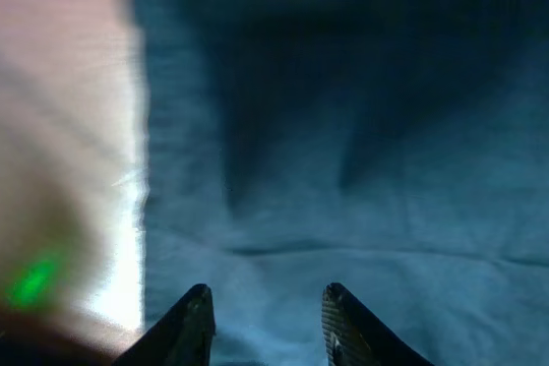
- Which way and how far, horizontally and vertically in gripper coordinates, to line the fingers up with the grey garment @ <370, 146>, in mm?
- right by 37 millimeters, up by 32 millimeters
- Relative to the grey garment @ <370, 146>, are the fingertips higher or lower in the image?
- lower
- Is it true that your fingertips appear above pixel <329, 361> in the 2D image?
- yes
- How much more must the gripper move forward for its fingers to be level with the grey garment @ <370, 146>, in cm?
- about 4.1 centimeters
